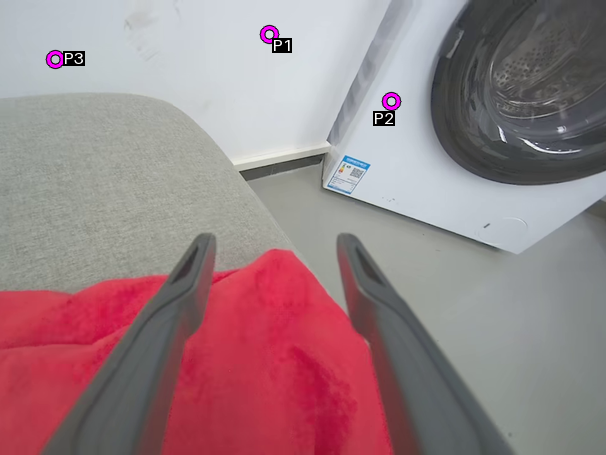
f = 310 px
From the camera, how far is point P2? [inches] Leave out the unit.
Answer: 27.3
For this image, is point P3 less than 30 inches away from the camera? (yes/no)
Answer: yes
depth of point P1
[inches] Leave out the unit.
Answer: 20.2
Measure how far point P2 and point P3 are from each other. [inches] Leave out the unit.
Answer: 24.1
